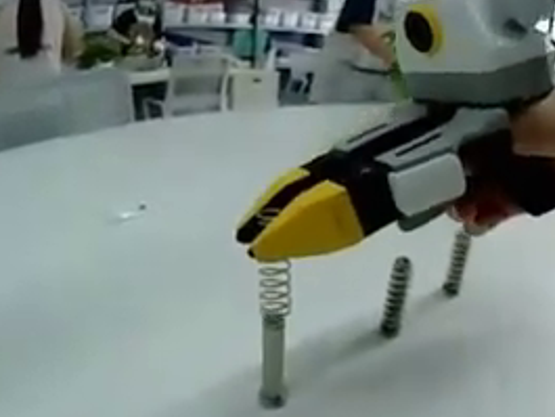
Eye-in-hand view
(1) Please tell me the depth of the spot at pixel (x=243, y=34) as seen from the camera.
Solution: The camera is 153.0in from the spot at pixel (x=243, y=34).
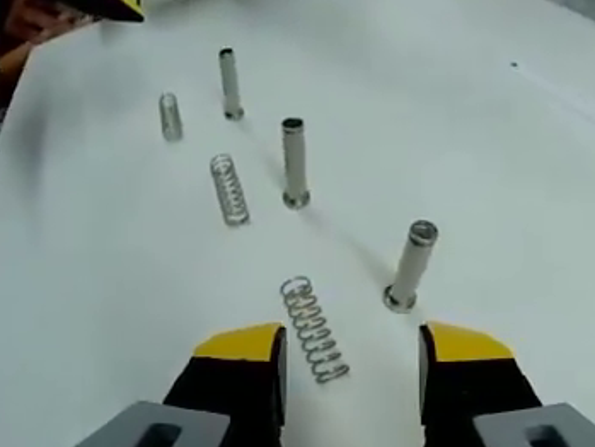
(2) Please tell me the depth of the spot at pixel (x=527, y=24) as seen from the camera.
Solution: The camera is 18.7in from the spot at pixel (x=527, y=24).
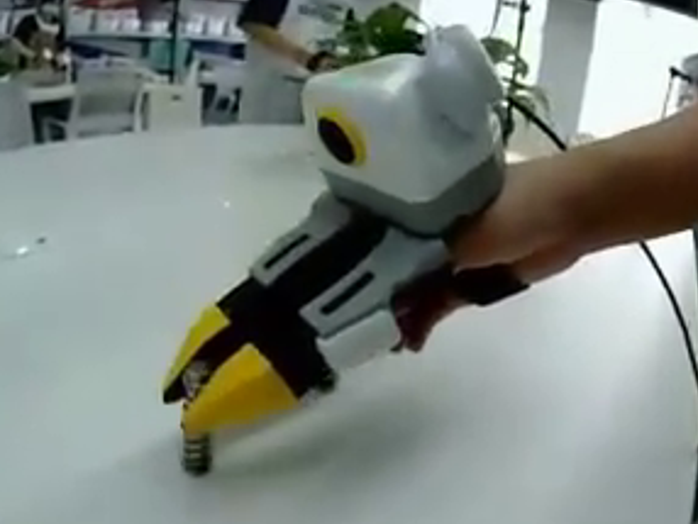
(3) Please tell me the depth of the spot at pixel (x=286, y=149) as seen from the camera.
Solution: The camera is 43.2in from the spot at pixel (x=286, y=149).
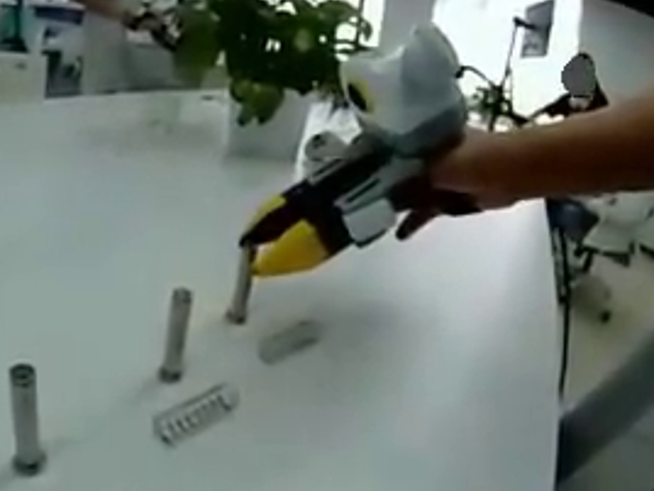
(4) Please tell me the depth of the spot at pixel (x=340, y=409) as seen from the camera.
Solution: The camera is 11.9in from the spot at pixel (x=340, y=409).
